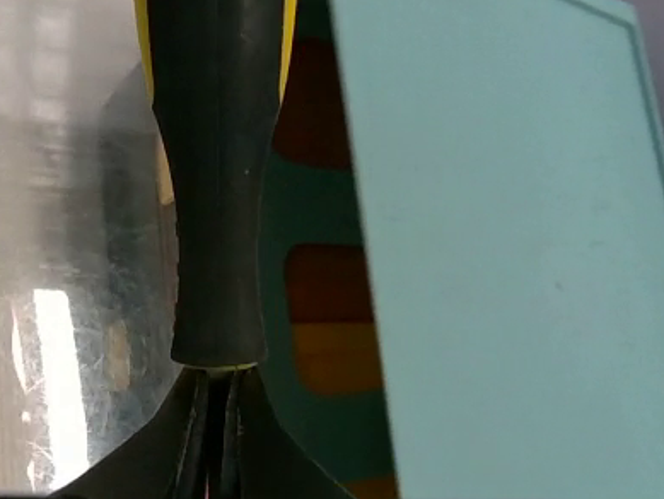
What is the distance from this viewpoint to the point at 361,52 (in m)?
0.256

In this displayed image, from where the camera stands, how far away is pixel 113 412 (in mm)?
390

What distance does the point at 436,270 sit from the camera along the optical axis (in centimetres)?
25.1

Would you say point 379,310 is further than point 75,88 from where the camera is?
No

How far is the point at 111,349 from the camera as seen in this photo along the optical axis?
399 millimetres

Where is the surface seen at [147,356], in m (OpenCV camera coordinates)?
(-0.117, 0.068, 0.413)

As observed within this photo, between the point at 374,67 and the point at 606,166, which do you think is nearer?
the point at 374,67

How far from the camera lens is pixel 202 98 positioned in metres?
0.108

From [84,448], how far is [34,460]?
0.030 metres

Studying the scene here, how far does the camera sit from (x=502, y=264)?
10.97 inches

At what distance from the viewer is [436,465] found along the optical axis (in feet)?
0.736

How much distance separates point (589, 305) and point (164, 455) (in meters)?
0.263

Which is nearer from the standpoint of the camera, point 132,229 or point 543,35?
point 543,35

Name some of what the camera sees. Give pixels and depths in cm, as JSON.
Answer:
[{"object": "black-and-yellow screwdriver", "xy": [217, 108], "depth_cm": 10.9}]

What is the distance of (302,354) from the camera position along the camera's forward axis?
11.34 inches

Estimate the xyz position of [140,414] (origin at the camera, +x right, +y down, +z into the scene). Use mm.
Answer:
(-119, 103, 401)

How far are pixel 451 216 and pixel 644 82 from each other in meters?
0.198

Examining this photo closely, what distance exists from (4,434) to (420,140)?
0.271 meters
